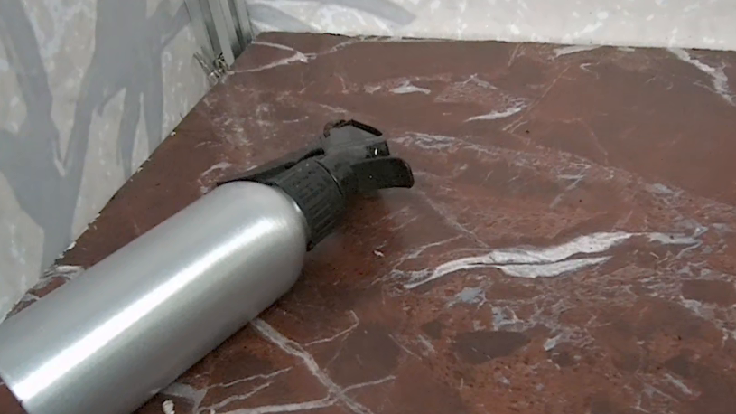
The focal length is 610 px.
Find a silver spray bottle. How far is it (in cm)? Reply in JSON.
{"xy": [81, 354], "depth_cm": 19.7}
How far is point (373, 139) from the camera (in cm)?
27.7
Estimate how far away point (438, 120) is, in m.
0.339
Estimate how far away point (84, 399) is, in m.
0.196
